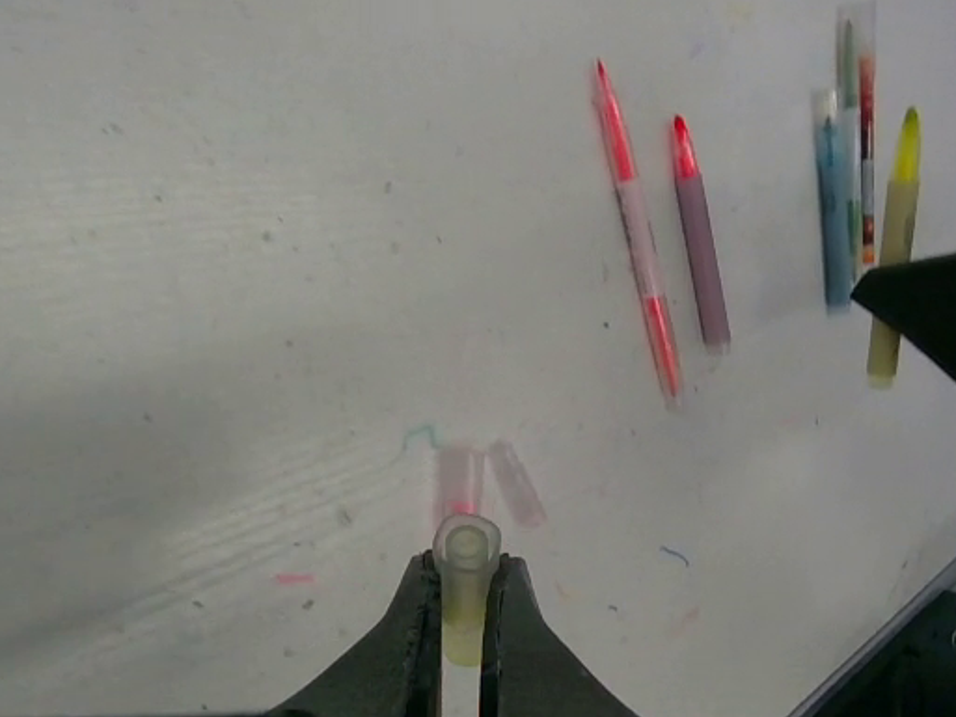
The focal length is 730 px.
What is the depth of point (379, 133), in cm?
22.6
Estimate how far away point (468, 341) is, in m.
0.255
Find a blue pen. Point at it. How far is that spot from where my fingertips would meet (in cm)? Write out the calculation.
Where the fingertips would meet: pixel (478, 567), depth ≈ 14.8 cm
Blue pen: pixel (828, 133), depth ≈ 38.4 cm
Ahead = object depth - fingertip depth = 38.4 - 14.8 = 23.6 cm
Right of the fingertips ≈ 17.3 cm
Down from the fingertips ≈ -19.2 cm
Straight-line distance = sqrt(ahead^2 + right^2 + down^2) = sqrt(23.6^2 + 17.3^2 + (-19.2)^2) = 35.0 cm
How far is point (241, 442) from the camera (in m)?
0.208
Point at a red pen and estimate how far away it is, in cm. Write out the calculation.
Location: (638, 228)
Edges: (600, 62), (677, 403)
Size in pixels = sqrt((677 - 600)^2 + (403 - 62)^2) = 350 px
Physical size ≈ 14.3 cm
Distance = focal length * physical size / size in pixels = 730 * 14.3 / 350 = 29.8 cm
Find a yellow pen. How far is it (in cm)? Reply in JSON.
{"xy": [906, 172], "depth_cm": 26.3}
